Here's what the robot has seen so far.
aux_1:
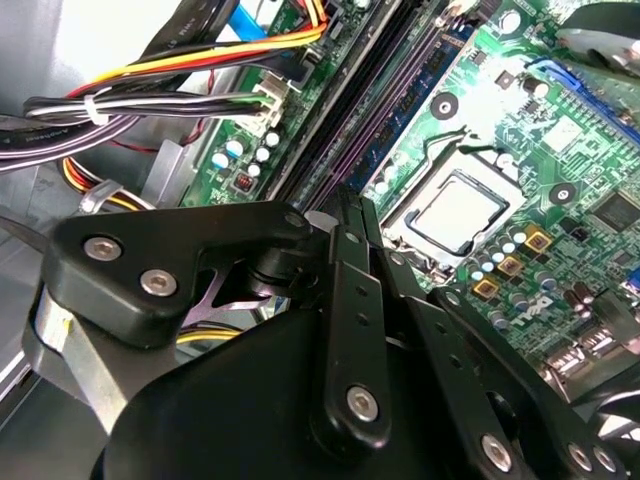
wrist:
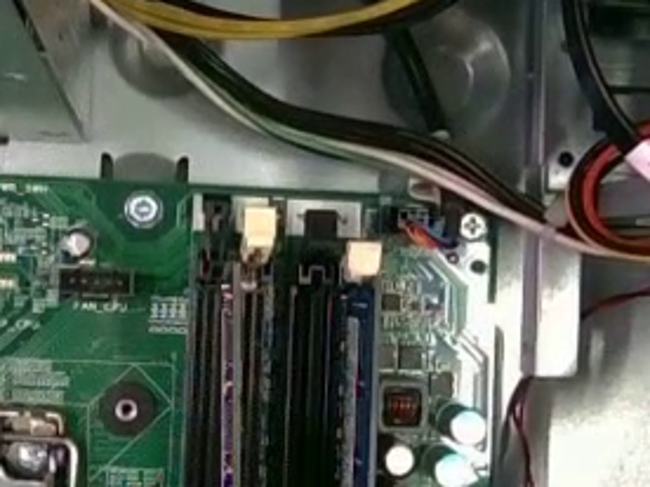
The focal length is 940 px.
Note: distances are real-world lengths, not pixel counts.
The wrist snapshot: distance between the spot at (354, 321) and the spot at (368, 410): 1.8 cm
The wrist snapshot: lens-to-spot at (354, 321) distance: 19.3 cm
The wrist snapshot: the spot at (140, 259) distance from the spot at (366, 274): 4.9 cm
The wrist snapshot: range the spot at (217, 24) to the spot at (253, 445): 8.8 cm
